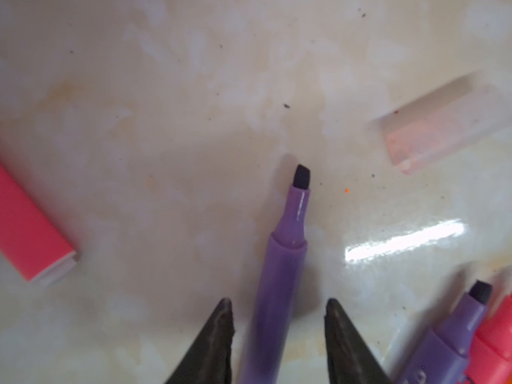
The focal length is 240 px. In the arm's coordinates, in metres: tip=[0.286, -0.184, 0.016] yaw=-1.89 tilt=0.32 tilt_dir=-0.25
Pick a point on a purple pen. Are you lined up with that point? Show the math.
Purple pen: pixel (280, 283)
Spot straight below the gripper: (275, 314)
Offset right in the picture ≈ 0.001 m
Offset up in the picture ≈ 0.013 m
Picture right, in the arm's axes = (cos(yaw), sin(yaw)) = (cos(-1.89), sin(-1.89)) = (-0.314, -0.949)
Picture up, in the arm's axes = (-sin(yaw), cos(yaw)) = (0.949, -0.314)
Move = offset right * picture right + offset up * picture up = 0.001 * (-0.314, -0.949) + 0.013 * (0.949, -0.314) = (0.012, -0.005) m
Goal = tip + move = (0.286, -0.184) + (0.012, -0.005) = (0.298, -0.189) m
Distance to move = sqrt(0.012^2 + (-0.005)^2) = 0.013 m
Lined up (within 0.02 m)? 0.013 < 0.02, so yes
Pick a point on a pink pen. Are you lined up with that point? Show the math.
Pink pen: pixel (2, 198)
Spot straight below the gripper: (275, 314)
Offset right in the picture ≈ -0.100 m
Offset up in the picture ≈ 0.043 m
Picture right, in the arm's axes = (cos(yaw), sin(yaw)) = (cos(-1.89), sin(-1.89)) = (-0.314, -0.949)
Picture up, in the arm's axes = (-sin(yaw), cos(yaw)) = (0.949, -0.314)
Move = offset right * picture right + offset up * picture up = -0.100 * (-0.314, -0.949) + 0.043 * (0.949, -0.314) = (0.072, 0.081) m
Goal = tip + move = (0.286, -0.184) + (0.072, 0.081) = (0.358, -0.103) m
Distance to move = sqrt(0.072^2 + 0.081^2) = 0.108 m
Lined up (within 0.02 m)? 0.108 >= 0.02, so no
